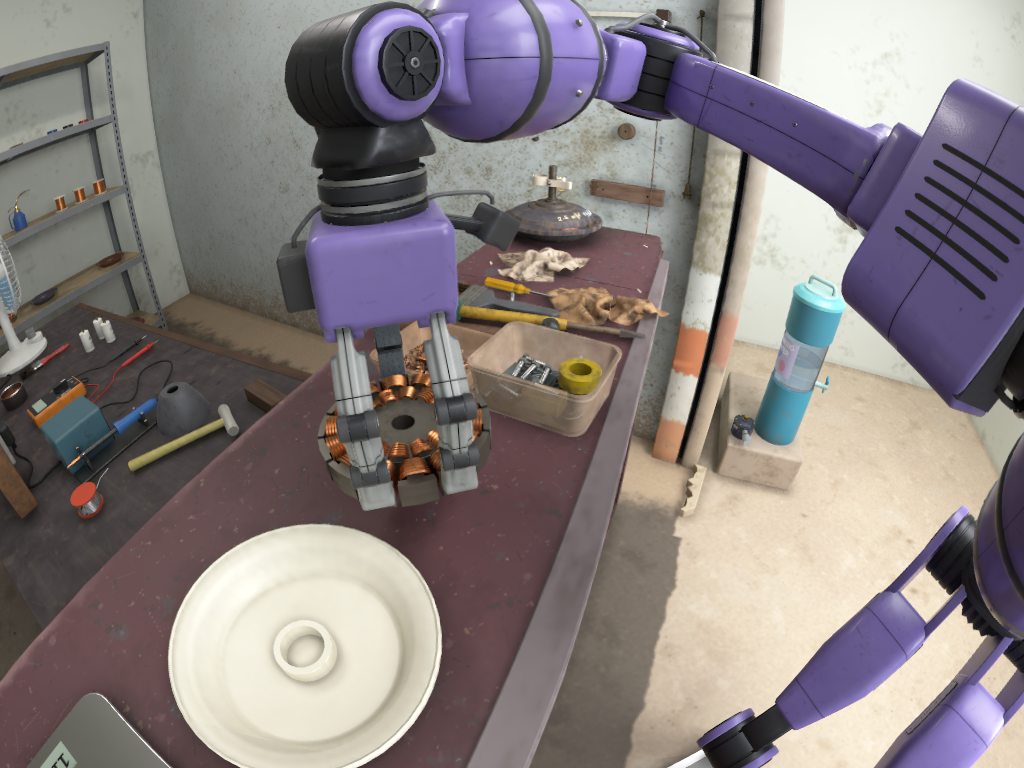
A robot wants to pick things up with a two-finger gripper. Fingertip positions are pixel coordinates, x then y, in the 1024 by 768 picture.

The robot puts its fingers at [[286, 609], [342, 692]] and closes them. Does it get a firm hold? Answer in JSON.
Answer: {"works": true}

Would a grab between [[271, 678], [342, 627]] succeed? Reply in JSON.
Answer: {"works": true}

